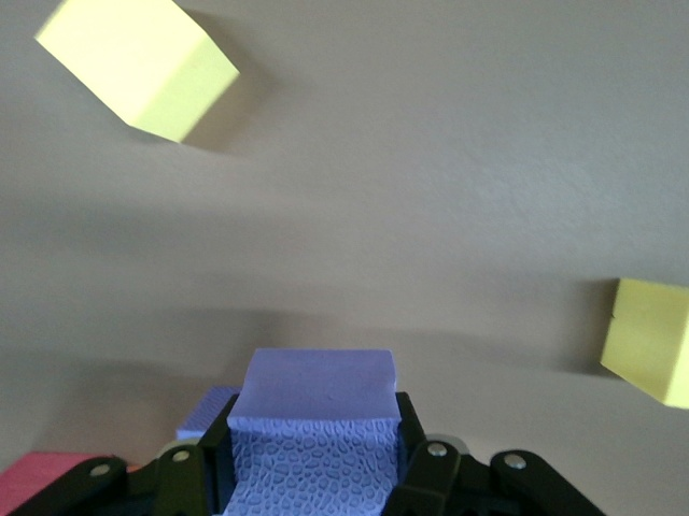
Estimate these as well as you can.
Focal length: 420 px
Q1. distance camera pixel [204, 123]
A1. Depth: 268 millimeters.

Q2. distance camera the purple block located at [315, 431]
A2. Depth: 128 millimeters.

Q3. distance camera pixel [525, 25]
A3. Depth: 261 millimeters.

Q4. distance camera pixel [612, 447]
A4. Depth: 293 millimeters.

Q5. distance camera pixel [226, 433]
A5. Depth: 129 millimeters.

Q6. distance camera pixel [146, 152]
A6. Depth: 271 millimeters.

